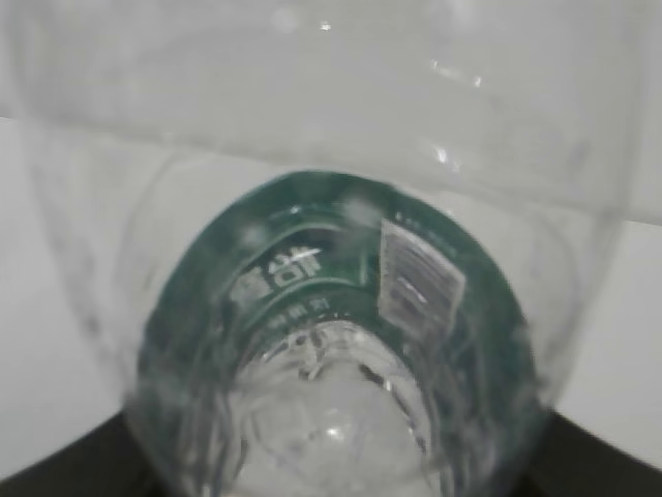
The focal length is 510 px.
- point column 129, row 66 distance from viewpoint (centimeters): 53
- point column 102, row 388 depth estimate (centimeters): 33
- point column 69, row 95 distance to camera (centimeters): 56
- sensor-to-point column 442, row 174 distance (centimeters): 53
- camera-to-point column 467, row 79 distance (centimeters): 47
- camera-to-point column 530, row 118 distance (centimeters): 49
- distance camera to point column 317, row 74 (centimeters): 50
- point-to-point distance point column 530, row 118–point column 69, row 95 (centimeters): 48
